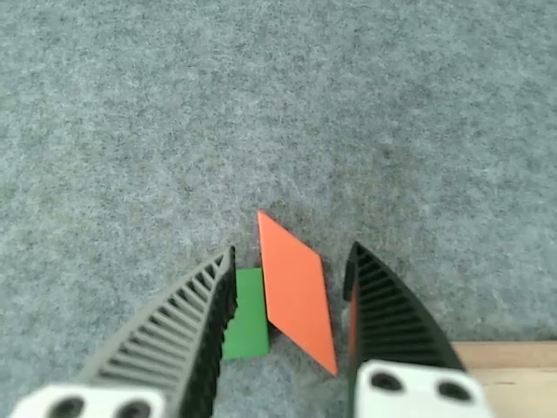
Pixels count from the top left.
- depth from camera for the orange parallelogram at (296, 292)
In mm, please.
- Approximately 163 millimeters.
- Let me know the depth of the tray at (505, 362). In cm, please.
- Roughly 16.3 centimeters from the viewpoint.
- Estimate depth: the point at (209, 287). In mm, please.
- About 108 millimeters.
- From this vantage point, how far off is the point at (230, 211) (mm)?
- The depth is 184 millimeters.
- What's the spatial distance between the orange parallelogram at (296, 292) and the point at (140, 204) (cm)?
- It's about 8.3 centimeters.
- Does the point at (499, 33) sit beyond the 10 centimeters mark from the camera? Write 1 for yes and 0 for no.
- 1
